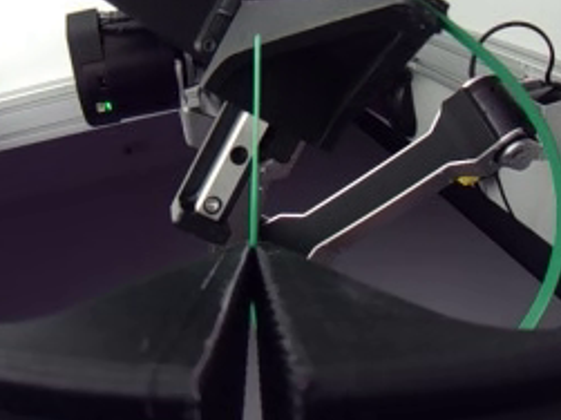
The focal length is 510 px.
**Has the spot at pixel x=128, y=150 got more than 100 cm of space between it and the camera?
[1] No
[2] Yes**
2

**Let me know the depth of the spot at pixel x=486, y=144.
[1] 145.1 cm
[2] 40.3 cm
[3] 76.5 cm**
2

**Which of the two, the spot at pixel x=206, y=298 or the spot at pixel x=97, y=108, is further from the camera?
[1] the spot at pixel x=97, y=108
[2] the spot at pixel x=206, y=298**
1

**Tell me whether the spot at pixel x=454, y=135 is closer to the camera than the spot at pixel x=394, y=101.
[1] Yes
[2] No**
1

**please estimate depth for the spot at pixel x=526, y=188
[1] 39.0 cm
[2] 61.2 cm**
2

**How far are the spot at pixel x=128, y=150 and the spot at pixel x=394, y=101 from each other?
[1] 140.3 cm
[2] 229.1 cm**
2

